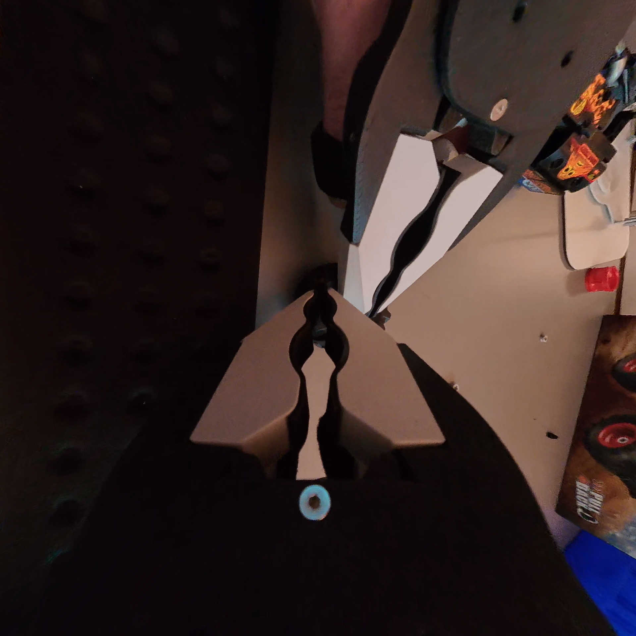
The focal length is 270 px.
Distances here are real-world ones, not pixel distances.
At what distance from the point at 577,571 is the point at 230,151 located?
0.553m

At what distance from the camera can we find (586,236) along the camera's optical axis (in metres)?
0.317

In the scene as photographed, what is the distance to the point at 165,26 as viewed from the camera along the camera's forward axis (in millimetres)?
112

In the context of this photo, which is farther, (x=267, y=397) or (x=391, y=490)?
(x=267, y=397)

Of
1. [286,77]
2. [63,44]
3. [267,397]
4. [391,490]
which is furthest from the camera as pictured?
[286,77]

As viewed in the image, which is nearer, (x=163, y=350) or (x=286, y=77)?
(x=163, y=350)

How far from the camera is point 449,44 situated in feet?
0.225

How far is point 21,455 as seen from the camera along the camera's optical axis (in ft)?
0.332

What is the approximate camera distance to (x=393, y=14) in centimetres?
6.8

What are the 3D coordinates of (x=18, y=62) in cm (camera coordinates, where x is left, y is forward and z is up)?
(10.6, 9.4, 9.0)

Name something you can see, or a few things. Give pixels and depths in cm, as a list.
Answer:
- partly built truck (585, 137): 19.1 cm
- red cap (602, 279): 31.6 cm

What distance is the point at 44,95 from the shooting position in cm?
9.8

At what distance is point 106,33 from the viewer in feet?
0.341

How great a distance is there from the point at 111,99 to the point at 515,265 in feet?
1.057

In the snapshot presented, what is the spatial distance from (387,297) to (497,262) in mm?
177

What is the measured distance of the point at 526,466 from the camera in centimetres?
29.4

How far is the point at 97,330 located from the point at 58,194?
0.174 feet

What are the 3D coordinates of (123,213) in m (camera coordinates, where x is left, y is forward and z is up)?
(0.080, 0.110, 0.043)
